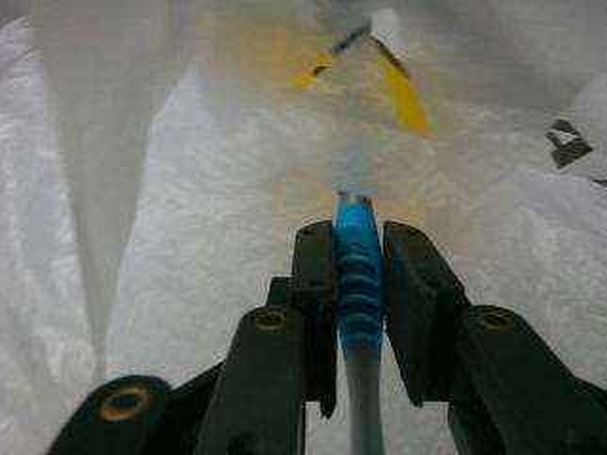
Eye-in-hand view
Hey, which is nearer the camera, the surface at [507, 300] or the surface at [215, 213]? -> the surface at [507, 300]
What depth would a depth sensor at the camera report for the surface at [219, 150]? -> 8.8 inches
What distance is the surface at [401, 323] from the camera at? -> 3.4 inches
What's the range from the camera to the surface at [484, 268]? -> 7.5 inches
